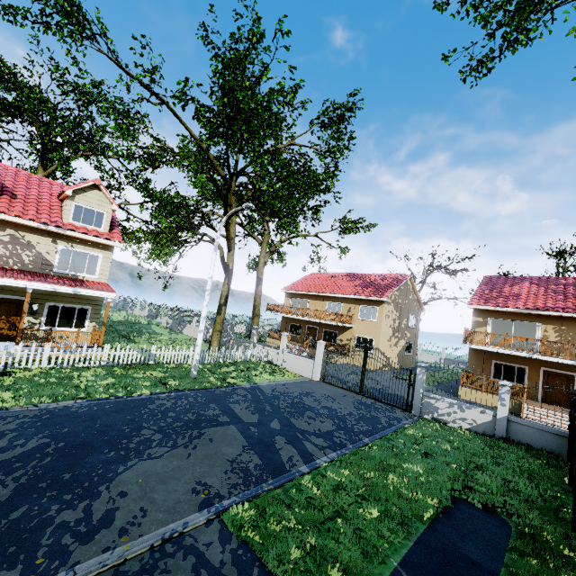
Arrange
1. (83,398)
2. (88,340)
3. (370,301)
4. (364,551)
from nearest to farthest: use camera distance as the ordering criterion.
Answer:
1. (364,551)
2. (83,398)
3. (88,340)
4. (370,301)

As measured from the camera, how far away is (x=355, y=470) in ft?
25.8

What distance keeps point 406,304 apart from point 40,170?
124 feet

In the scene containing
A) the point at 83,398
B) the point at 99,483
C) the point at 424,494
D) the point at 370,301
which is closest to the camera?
the point at 99,483

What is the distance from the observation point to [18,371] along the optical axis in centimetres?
1137

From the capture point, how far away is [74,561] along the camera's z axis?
13.9 ft

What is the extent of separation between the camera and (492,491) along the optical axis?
7828mm

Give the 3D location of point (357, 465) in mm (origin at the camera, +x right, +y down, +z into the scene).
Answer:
(1960, 4995, 8094)

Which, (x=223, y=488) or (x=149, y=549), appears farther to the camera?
(x=223, y=488)

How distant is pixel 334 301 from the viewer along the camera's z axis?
30.9 m

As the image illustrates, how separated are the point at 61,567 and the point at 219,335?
17022mm

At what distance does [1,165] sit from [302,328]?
27197mm

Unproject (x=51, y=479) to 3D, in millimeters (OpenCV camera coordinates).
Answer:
(-4784, 3873, 5832)

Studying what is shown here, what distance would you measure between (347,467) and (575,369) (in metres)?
19.1

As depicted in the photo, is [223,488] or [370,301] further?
[370,301]

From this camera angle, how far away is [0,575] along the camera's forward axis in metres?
3.87

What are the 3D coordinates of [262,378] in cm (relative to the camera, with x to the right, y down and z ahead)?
(-150, 528, 1680)

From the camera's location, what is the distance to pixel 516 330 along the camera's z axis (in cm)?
2514

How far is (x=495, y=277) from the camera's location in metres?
25.1

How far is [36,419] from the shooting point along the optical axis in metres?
8.12

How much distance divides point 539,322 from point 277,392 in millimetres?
18431

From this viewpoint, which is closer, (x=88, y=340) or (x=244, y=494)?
(x=244, y=494)

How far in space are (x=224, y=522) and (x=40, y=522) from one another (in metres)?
3.03
